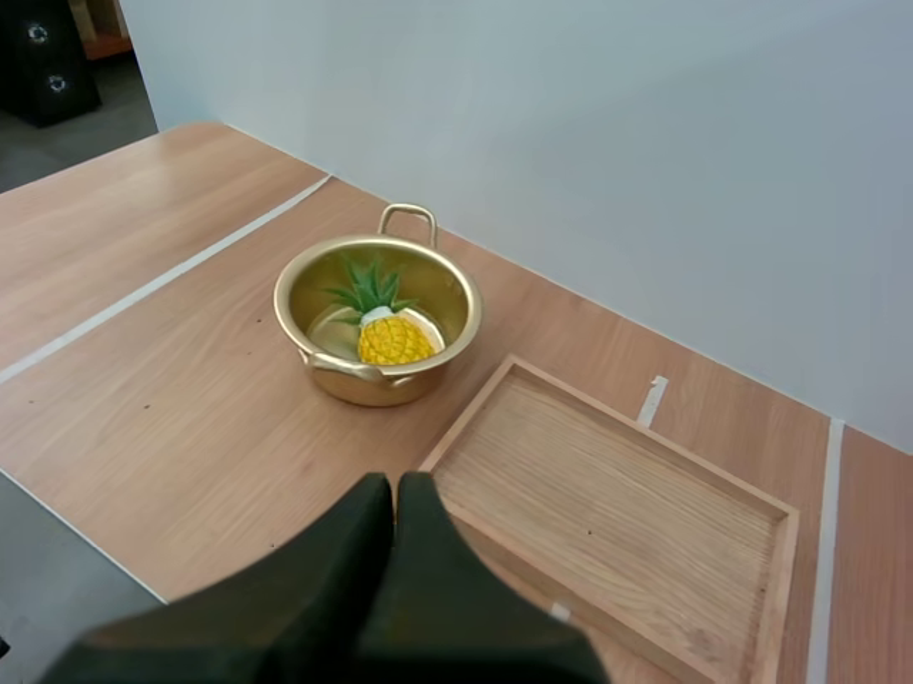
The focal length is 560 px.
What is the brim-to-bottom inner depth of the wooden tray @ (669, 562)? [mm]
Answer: 15
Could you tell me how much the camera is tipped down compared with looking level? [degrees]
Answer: 46
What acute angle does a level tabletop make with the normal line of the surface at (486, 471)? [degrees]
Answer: 90
